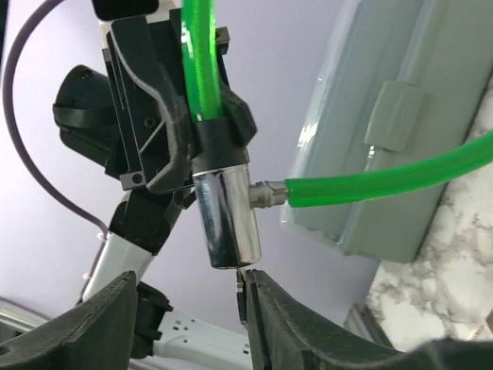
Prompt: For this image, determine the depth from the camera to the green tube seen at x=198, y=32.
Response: Maybe 137 mm.

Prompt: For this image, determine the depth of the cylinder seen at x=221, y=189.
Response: Maybe 137 mm.

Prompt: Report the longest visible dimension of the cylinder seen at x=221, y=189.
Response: Roughly 37 mm.

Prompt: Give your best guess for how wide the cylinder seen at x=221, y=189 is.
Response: 20 mm

